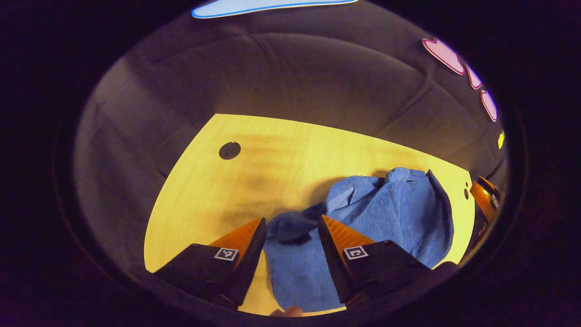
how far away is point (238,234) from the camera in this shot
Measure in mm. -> 105 mm
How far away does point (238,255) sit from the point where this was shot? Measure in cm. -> 7.2 cm
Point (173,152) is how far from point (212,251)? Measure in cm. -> 55.8 cm
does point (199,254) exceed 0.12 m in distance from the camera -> No
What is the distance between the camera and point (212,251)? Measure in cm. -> 6.9 cm
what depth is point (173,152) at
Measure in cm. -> 42.9 cm
